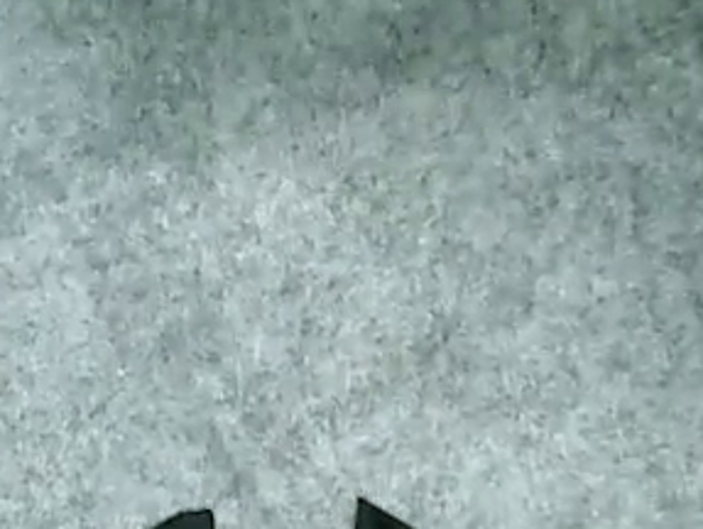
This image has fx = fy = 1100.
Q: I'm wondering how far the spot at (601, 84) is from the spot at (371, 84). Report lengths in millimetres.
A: 37 mm
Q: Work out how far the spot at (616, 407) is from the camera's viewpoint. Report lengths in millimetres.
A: 198 mm
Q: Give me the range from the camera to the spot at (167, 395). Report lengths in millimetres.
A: 195 mm
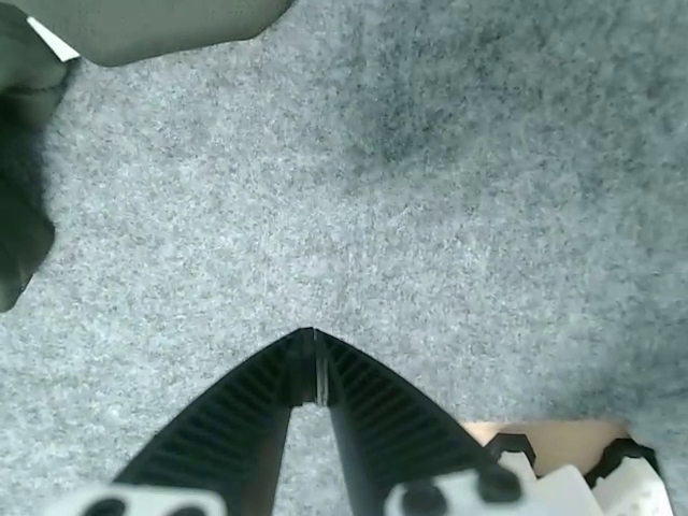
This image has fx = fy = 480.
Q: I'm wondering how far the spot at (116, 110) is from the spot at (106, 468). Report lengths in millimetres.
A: 159 mm
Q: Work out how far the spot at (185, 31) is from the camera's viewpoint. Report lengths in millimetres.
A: 139 mm
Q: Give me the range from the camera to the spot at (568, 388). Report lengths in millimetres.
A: 201 mm
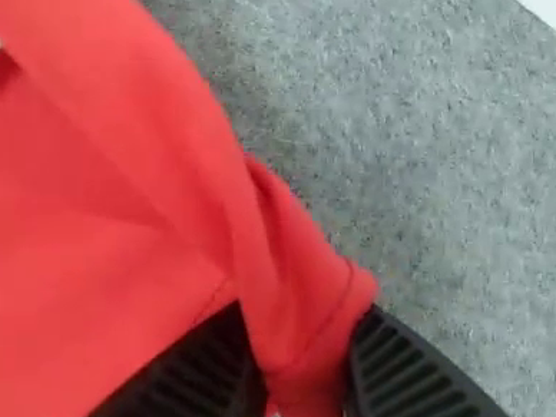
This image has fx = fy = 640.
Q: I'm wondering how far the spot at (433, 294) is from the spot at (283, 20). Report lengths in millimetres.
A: 120 mm
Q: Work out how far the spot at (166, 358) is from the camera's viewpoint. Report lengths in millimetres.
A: 105 mm
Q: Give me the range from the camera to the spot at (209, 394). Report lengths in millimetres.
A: 100 mm
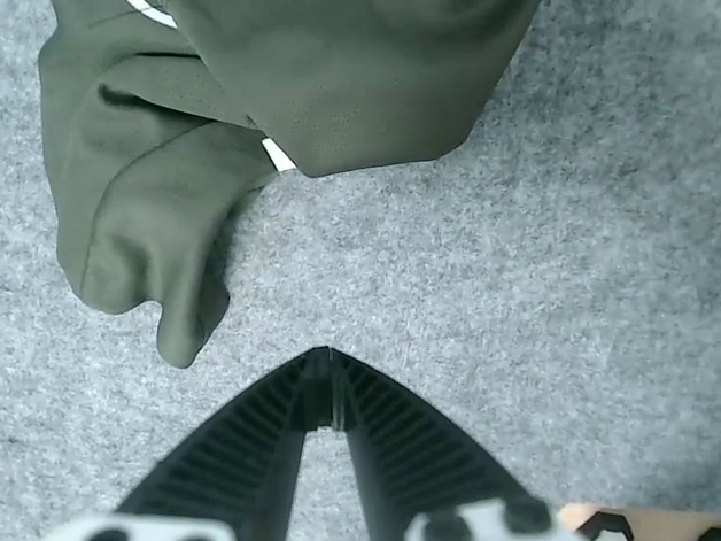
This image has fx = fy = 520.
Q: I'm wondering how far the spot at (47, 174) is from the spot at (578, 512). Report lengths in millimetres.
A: 271 mm
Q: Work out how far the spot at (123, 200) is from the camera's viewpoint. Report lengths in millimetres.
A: 175 mm
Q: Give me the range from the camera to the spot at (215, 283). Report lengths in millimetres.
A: 216 mm
